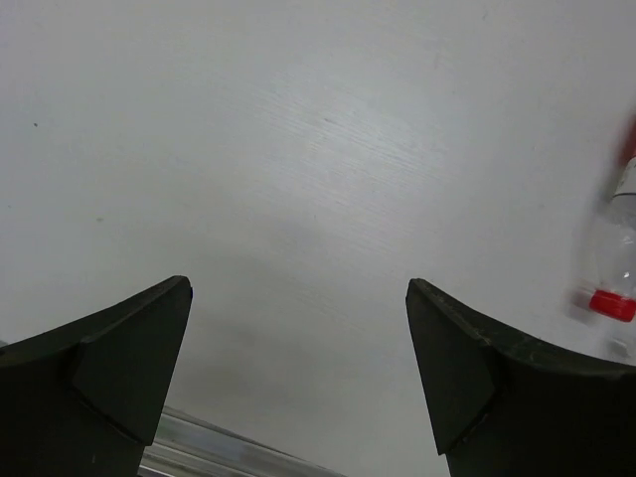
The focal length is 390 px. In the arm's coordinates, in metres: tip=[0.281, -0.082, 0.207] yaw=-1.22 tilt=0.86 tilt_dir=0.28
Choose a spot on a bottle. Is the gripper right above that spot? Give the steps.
Bottle: at (612, 300)
Spot straight below the gripper: (286, 254)
Gap right in the image ≈ 0.272 m
Gap up in the image ≈ -0.036 m
Image right, in the arm's axes = (cos(yaw), sin(yaw)) = (cos(-1.22), sin(-1.22)) = (0.344, -0.939)
Image up, in the arm's axes = (-sin(yaw), cos(yaw)) = (0.939, 0.344)
Move = gap right × image right + gap up × image up = 0.272 × (0.344, -0.939) + (-0.036) × (0.939, 0.344) = (0.060, -0.268) m
Target = tip + move = (0.281, -0.082) + (0.060, -0.268) = (0.341, -0.350) m
Distance to move = √(0.060² + (-0.268)²) = 0.275 m
Lined up (within 0.02 m)? 0.275 ≥ 0.02, so no
